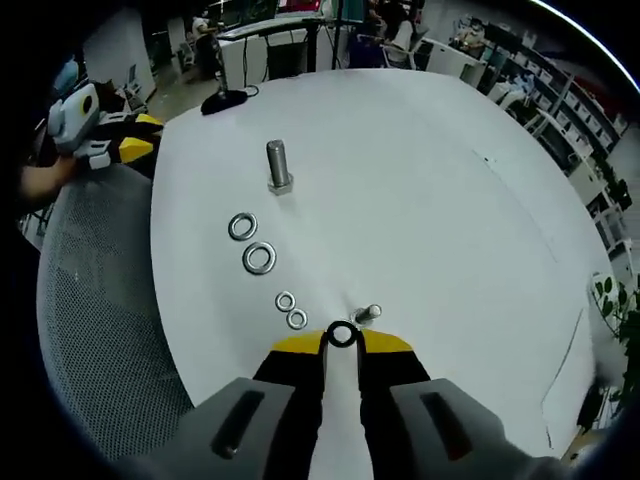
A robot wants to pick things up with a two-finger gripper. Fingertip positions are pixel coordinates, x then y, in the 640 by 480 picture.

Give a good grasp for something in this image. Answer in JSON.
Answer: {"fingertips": [[262, 162], [294, 170]]}

